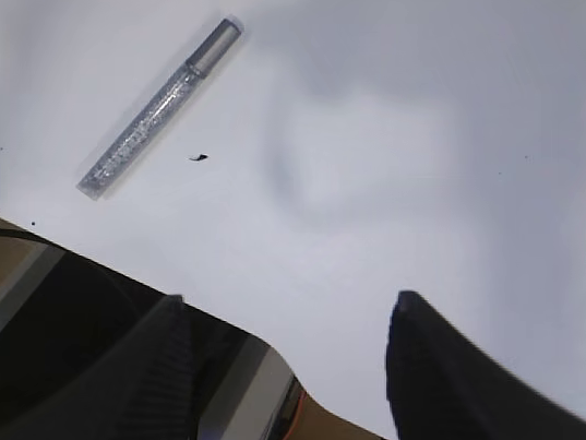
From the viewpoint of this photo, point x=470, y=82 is 11.1 in away.
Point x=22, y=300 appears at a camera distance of 27.8 in.
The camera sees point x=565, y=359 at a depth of 12.2 in.
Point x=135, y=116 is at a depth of 12.1 in.
